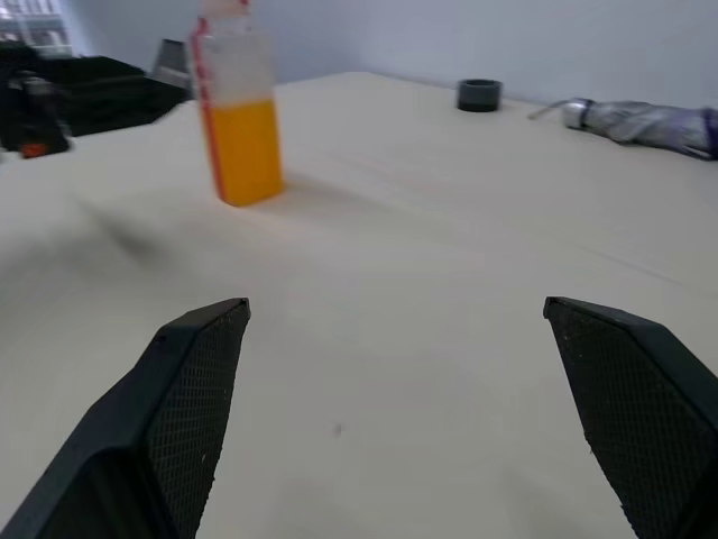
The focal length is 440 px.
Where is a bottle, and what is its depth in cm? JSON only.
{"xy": [230, 53], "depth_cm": 34.6}
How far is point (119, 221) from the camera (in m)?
0.372
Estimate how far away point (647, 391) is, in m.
0.068
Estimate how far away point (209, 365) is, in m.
0.078
